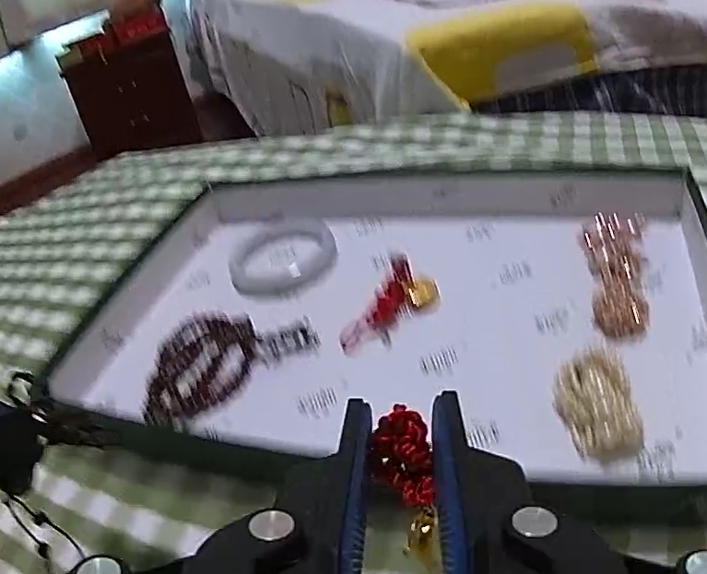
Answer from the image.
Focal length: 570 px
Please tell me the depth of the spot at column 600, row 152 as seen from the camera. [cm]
42.7 centimetres
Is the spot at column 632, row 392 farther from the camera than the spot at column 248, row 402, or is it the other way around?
the spot at column 248, row 402
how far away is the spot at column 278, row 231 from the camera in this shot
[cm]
37.7 centimetres
